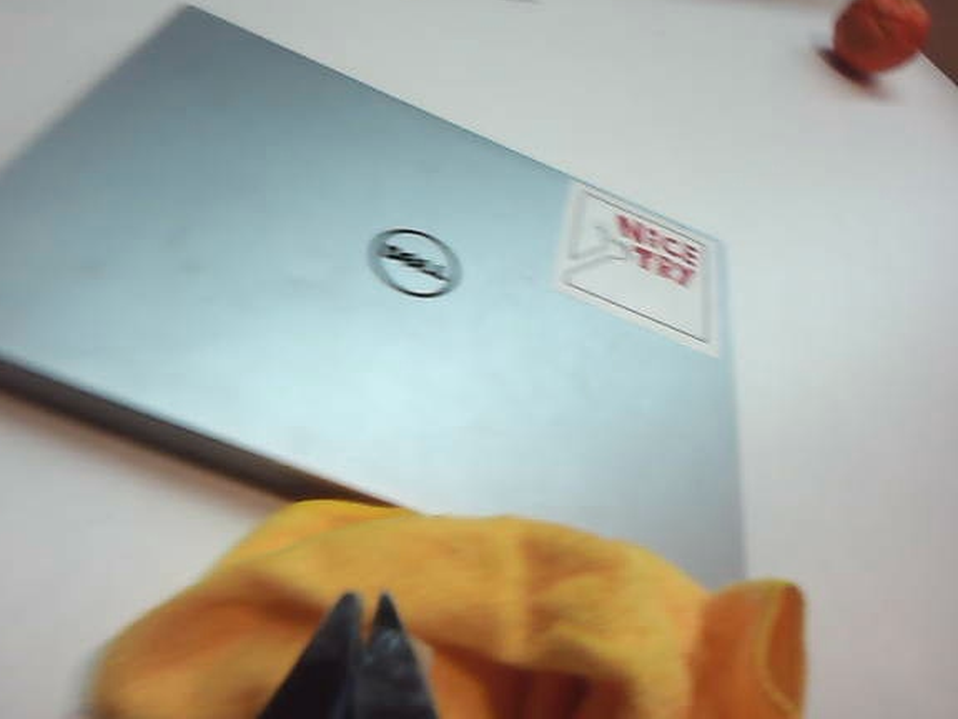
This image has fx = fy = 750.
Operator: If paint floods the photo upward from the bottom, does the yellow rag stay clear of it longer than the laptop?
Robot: no
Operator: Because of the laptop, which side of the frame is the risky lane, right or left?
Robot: left
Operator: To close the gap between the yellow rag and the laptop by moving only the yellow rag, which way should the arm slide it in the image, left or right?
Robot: left
